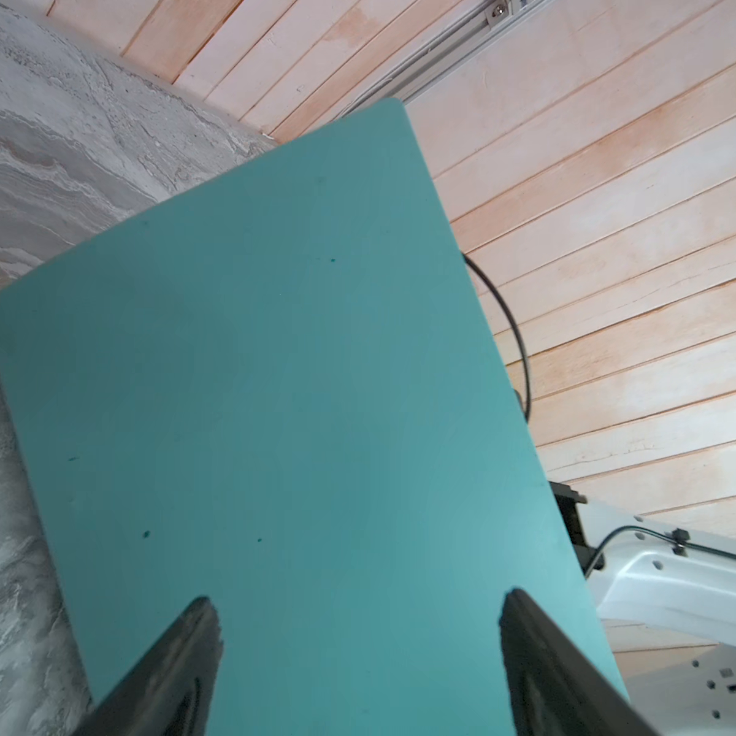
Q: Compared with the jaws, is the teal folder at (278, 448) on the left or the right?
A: Left.
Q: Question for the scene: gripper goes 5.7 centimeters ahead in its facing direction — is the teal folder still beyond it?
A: Yes.
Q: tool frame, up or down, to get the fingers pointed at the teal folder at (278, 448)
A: Down.
